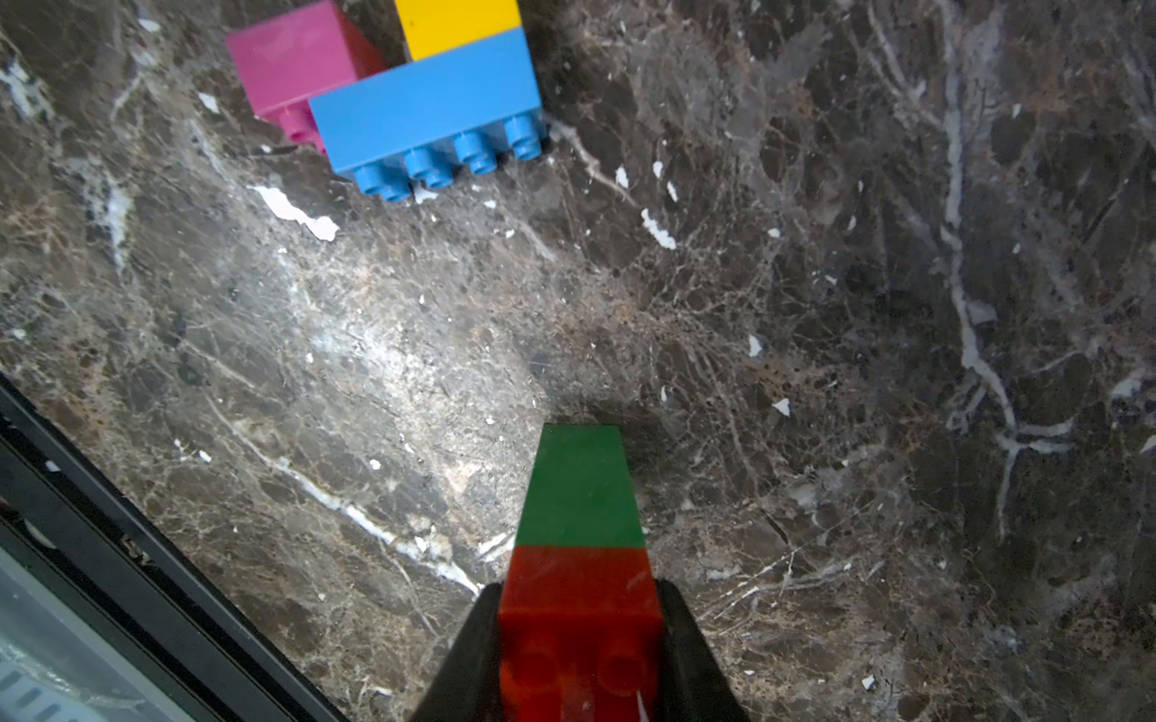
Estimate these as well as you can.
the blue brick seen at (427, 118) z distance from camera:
12cm.
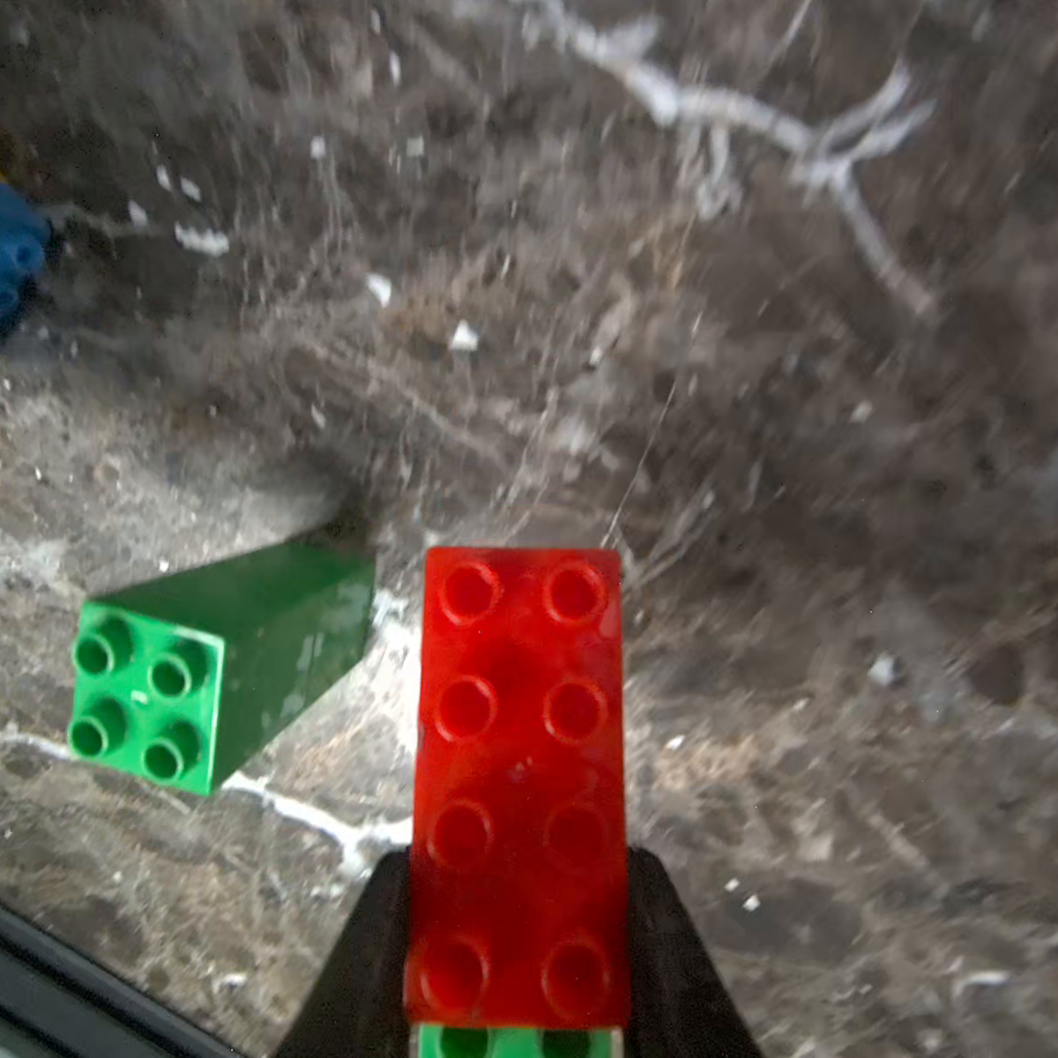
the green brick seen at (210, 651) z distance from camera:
11cm.
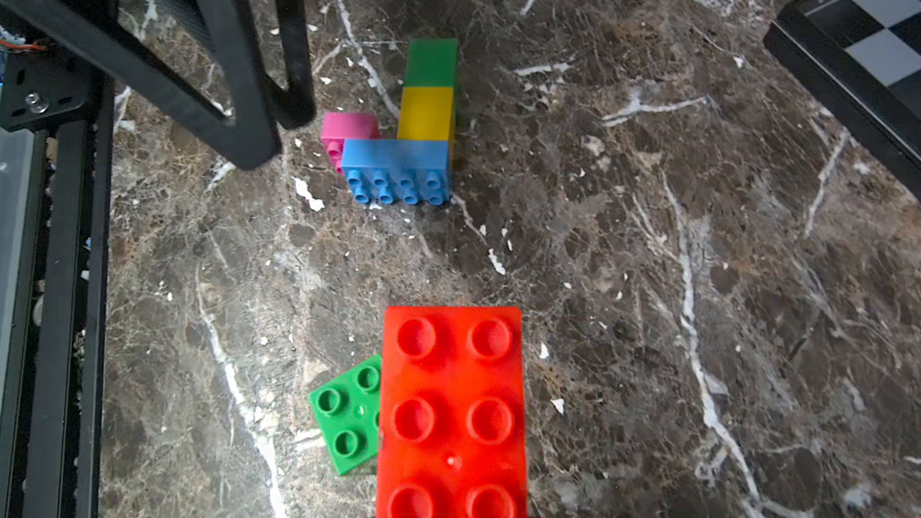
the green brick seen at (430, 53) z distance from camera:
27cm.
